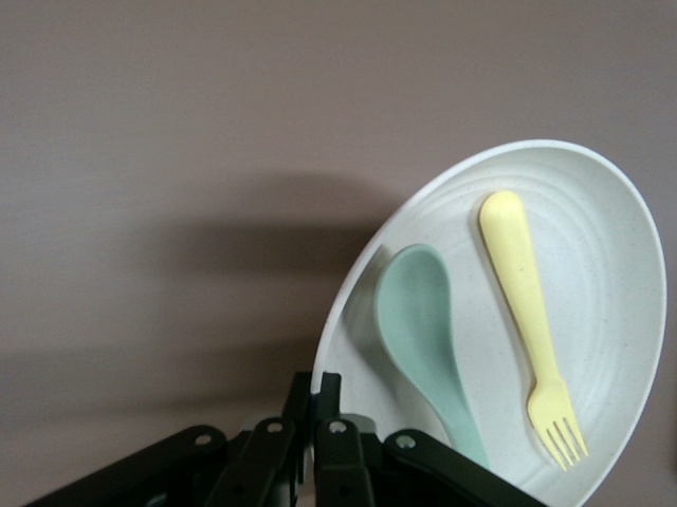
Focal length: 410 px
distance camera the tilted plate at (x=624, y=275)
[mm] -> 211 millimetres
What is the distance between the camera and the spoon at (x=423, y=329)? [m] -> 0.175 metres
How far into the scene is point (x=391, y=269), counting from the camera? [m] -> 0.164 metres
